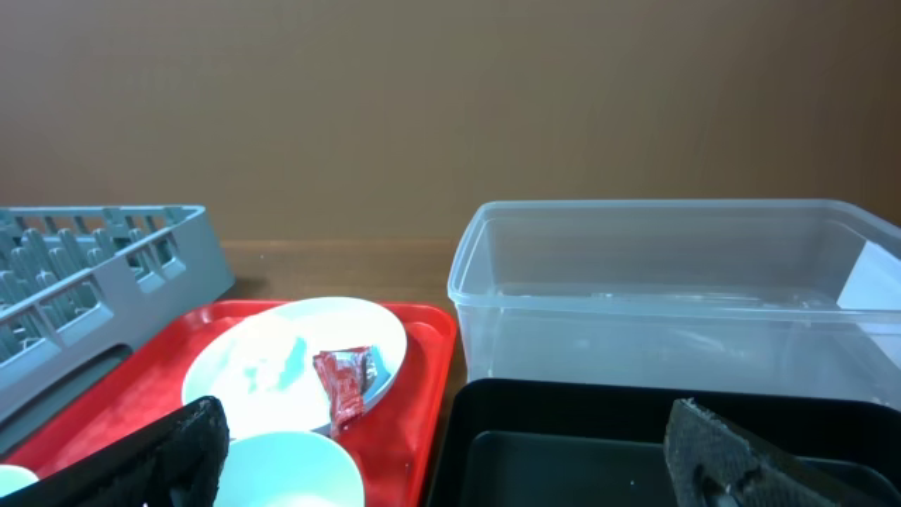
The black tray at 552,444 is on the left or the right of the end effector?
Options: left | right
right
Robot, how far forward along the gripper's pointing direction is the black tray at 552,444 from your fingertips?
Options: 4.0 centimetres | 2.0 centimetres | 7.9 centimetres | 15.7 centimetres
15.7 centimetres
